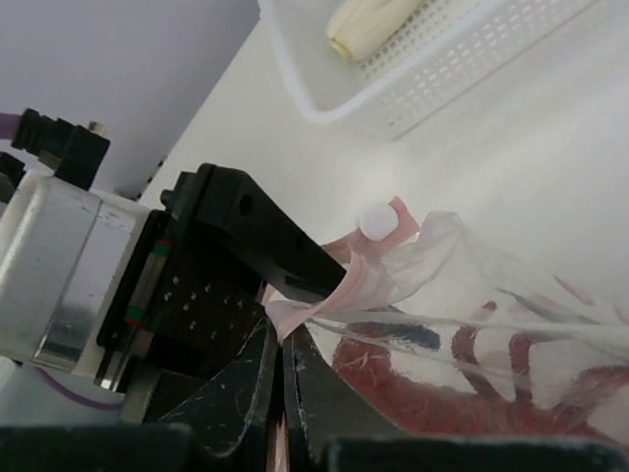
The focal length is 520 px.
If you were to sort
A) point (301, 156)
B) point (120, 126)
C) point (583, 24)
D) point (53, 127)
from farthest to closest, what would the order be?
point (120, 126) > point (301, 156) > point (583, 24) > point (53, 127)

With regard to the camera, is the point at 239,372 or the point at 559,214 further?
the point at 559,214

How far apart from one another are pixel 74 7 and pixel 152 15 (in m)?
0.105

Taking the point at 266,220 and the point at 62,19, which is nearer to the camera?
the point at 266,220

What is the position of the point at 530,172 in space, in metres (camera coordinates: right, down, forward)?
(0.171, -0.050, 0.419)

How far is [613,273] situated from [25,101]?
0.705 meters

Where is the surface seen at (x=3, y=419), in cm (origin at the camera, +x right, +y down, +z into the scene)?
(-42.4, 25.0, 67.4)

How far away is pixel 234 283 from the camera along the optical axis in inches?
7.80

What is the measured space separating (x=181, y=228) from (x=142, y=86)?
2.203ft

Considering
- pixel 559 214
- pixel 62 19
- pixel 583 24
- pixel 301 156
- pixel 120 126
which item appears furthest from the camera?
pixel 120 126

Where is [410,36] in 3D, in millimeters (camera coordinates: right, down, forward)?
(99, -206, 546)

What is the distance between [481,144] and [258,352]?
1.284 feet

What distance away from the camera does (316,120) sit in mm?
429

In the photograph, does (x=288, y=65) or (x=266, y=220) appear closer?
(x=266, y=220)

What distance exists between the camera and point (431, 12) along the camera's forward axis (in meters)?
0.541

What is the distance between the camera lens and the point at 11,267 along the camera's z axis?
109 millimetres

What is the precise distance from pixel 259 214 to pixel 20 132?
0.079 metres

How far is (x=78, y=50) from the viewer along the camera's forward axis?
0.692 m

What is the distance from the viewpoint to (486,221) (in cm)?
42.4

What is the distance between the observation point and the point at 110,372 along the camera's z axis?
6.17 inches

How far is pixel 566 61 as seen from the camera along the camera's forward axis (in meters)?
0.437

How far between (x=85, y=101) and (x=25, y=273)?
0.699 metres

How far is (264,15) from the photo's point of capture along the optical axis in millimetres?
538
